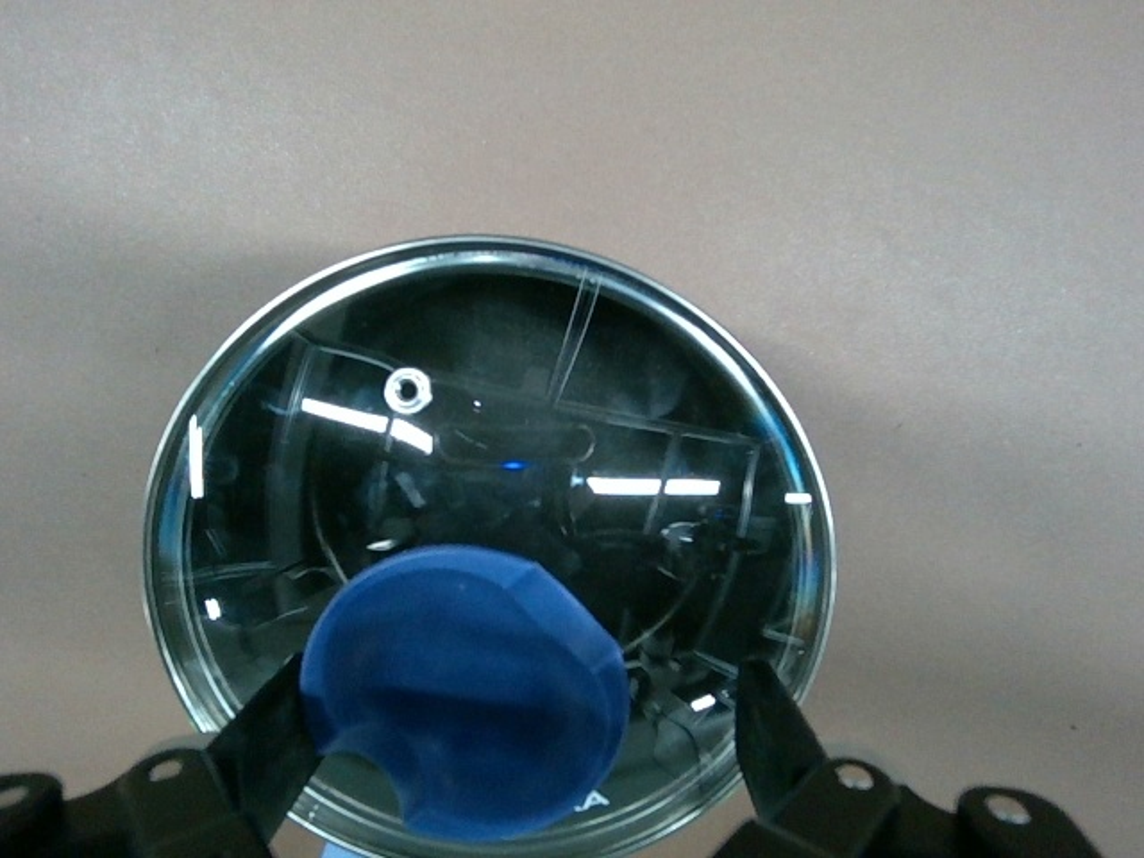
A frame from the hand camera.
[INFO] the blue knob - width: 60 mm
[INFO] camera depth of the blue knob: 129 mm
